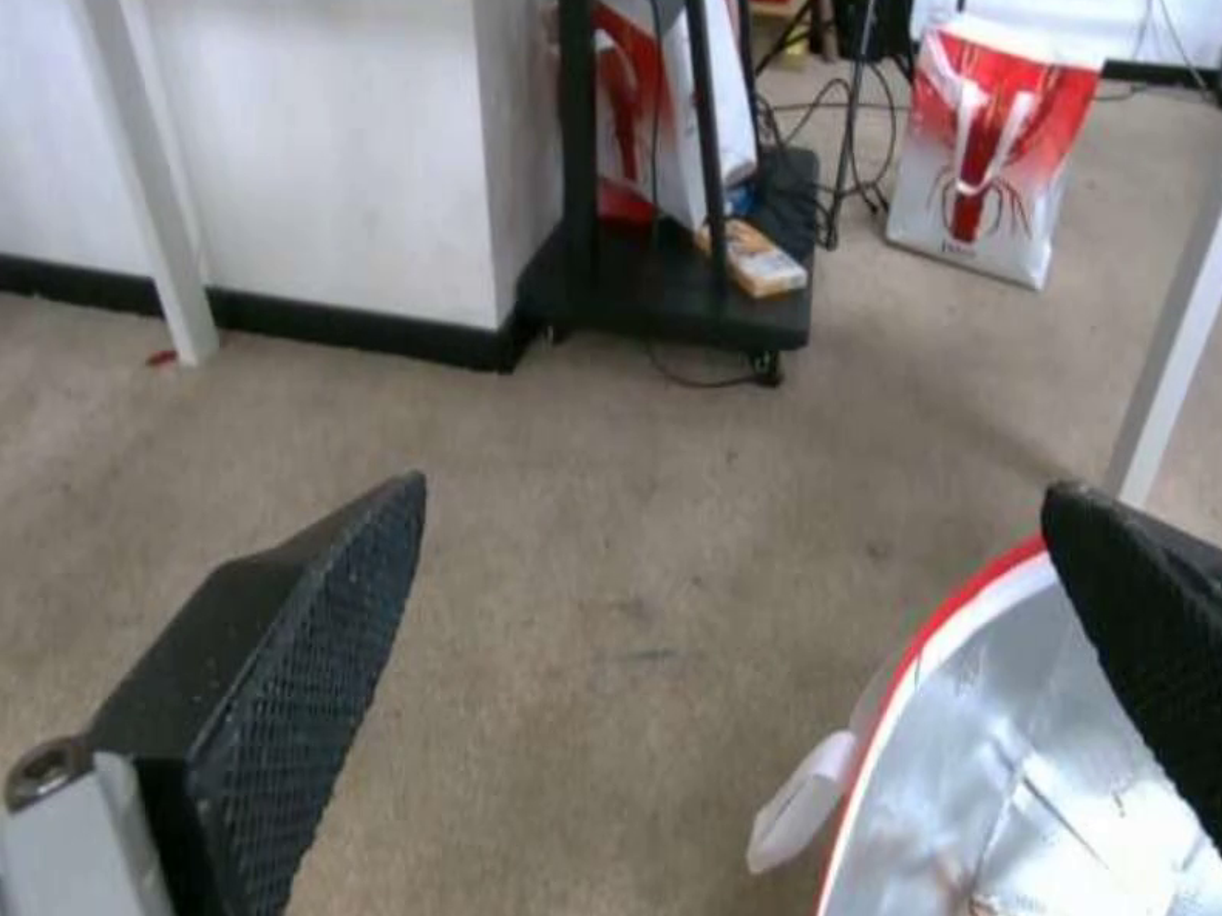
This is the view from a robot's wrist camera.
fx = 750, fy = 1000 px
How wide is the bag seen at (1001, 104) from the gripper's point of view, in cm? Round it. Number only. 26
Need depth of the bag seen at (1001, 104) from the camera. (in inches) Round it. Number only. 48
